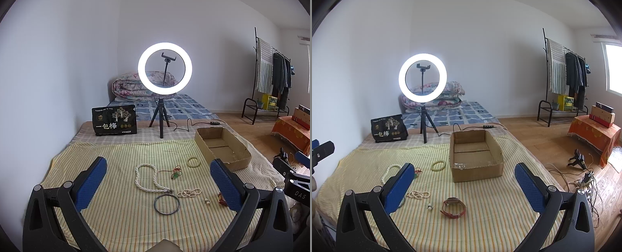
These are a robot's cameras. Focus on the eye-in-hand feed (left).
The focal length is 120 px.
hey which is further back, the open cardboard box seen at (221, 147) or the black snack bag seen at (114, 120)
The black snack bag
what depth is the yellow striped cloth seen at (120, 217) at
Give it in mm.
About 248 mm
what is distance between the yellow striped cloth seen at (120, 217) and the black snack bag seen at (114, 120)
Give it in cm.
About 46.9 cm
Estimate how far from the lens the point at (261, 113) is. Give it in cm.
About 191.6 cm
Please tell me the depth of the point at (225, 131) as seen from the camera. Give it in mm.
About 558 mm
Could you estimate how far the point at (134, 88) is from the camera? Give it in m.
About 1.286 m
